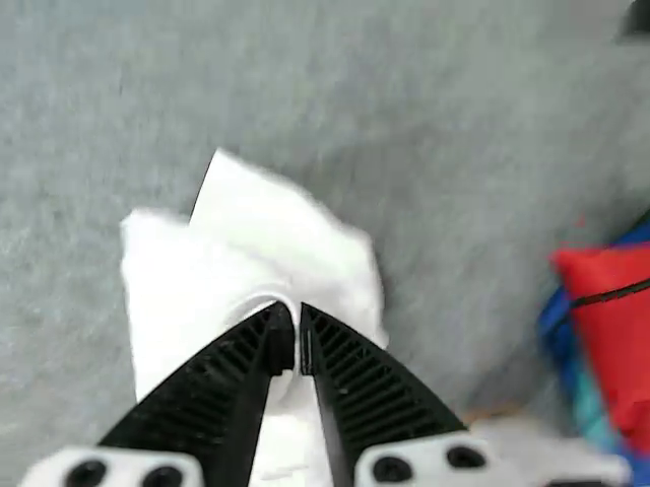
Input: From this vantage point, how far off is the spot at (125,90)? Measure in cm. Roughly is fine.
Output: About 32 cm.
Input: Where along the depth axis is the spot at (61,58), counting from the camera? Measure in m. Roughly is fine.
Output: 0.32 m, roughly.
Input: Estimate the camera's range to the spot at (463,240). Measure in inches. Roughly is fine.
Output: That's 13 in.
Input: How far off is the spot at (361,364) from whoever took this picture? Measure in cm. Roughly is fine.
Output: Roughly 10 cm from the viewpoint.
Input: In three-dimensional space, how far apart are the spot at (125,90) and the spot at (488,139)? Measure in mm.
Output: Just about 266 mm.
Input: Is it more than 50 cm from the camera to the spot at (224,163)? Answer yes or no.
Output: No
